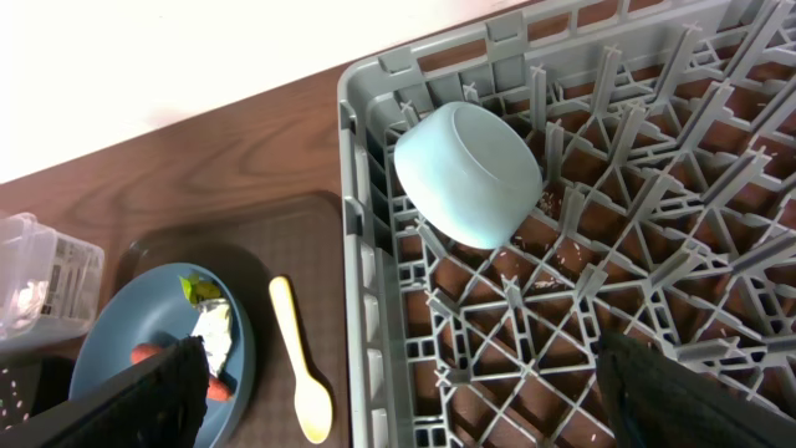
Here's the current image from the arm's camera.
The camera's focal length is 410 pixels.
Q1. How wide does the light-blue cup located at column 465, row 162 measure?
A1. 10.3cm

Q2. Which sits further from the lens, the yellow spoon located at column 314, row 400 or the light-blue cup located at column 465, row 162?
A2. The yellow spoon

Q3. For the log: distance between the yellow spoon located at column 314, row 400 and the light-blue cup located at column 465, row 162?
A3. 24.3cm

